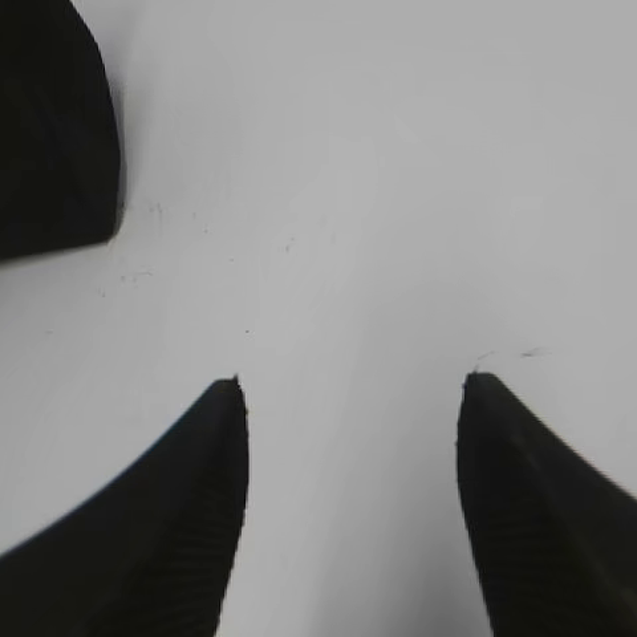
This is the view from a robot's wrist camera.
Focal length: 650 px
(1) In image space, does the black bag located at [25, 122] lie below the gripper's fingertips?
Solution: No.
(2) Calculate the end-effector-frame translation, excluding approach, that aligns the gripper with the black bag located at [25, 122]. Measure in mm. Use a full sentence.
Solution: In its own frame, the gripper should go toward the black bag located at [25, 122] by 180 mm left and 9 mm up.
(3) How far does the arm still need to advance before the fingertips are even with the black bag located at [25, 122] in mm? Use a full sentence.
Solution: Along the tool axis, the black bag located at [25, 122] sits beyond the tool tip by 278 mm.
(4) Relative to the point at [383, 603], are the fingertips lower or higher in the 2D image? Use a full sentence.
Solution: In the 2D image, the fingertips appear higher than the point at [383, 603].
